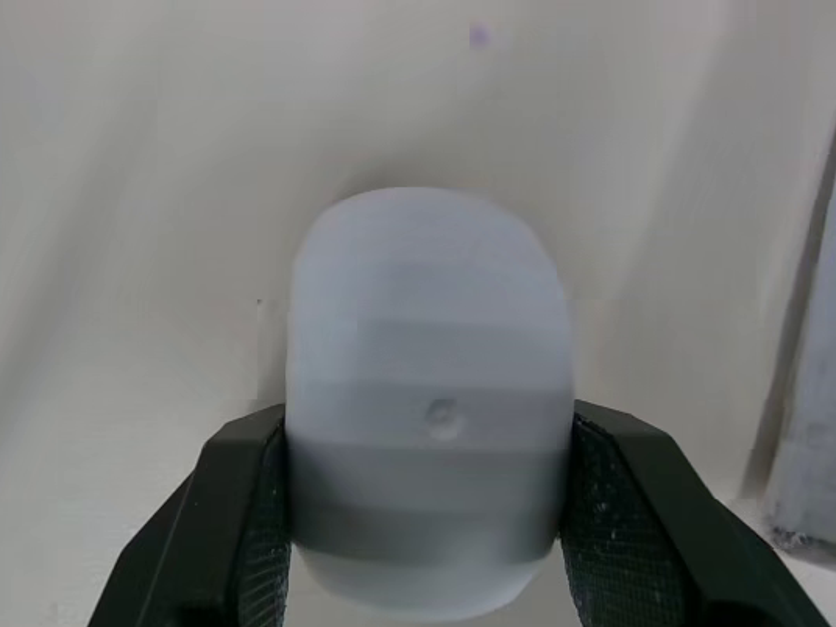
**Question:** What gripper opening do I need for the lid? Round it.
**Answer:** 4 centimetres

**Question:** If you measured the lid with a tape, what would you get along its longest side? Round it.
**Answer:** 6 centimetres

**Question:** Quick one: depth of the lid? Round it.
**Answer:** 8 centimetres

